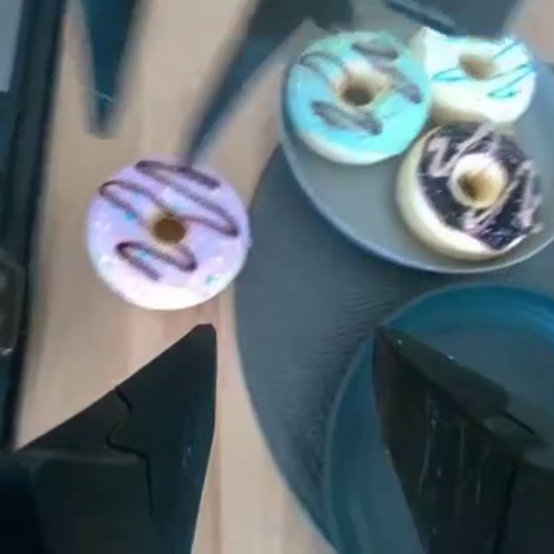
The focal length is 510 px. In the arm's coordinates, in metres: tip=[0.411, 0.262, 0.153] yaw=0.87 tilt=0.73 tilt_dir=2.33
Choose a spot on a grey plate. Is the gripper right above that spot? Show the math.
Grey plate: at (380, 209)
Spot straight below the gripper: (243, 422)
Offset right in the picture ≈ 0.076 m
Offset up in the picture ≈ 0.119 m
Picture right, in the arm's axes = (cos(yaw), sin(yaw)) = (cos(0.87), sin(0.87)) = (0.645, 0.764)
Picture up, in the arm's axes = (-sin(yaw), cos(yaw)) = (-0.764, 0.645)
Move = offset right × picture right + offset up × picture up = 0.076 × (0.645, 0.764) + 0.119 × (-0.764, 0.645) = (-0.042, 0.135) m
Target = tip + move = (0.411, 0.262) + (-0.042, 0.135) = (0.369, 0.397) m
Length of the move = √((-0.042)² + 0.135²) = 0.141 m
Lined up (within 0.02 m)? 0.141 ≥ 0.02, so no
